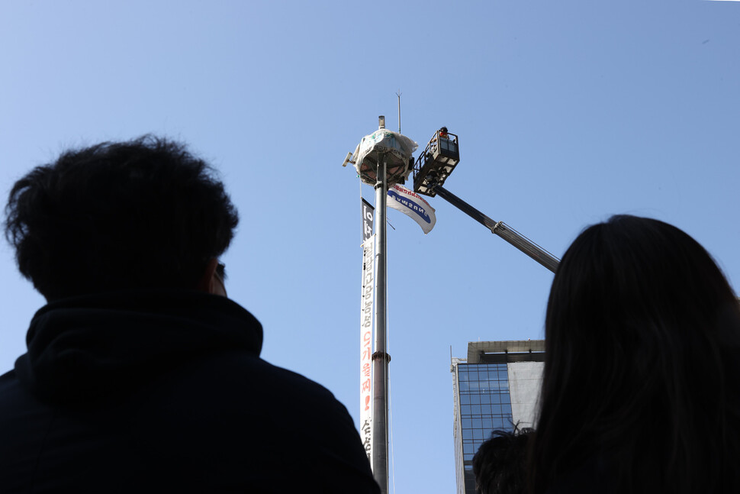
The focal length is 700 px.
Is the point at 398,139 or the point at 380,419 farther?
the point at 398,139

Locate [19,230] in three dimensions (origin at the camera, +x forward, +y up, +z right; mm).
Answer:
(1962, 47, -978)

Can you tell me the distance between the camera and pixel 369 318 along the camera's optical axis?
1164 centimetres

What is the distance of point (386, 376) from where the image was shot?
1079cm

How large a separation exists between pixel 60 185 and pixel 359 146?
42.0 feet

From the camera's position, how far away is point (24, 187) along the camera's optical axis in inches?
79.8

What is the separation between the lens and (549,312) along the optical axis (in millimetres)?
1799

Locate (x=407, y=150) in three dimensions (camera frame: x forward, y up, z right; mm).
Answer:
(14406, 1969, 773)

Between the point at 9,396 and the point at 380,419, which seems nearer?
the point at 9,396

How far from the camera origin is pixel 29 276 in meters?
1.93

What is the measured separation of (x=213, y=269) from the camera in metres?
2.02

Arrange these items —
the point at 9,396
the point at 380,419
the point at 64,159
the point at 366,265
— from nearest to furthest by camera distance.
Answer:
the point at 9,396
the point at 64,159
the point at 380,419
the point at 366,265

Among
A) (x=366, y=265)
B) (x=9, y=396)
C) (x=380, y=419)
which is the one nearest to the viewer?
(x=9, y=396)

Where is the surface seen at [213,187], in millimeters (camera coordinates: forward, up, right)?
(2057, 174, -458)

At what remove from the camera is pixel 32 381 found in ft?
5.39

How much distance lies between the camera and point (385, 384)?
1062 cm

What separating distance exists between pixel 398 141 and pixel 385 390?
572 centimetres

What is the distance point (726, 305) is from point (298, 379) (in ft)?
3.45

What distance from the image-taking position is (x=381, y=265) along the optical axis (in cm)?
1210

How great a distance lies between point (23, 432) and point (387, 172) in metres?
13.2

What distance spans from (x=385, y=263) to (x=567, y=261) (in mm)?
10387

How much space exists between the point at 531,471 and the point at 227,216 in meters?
1.11

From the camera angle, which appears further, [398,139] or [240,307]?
[398,139]
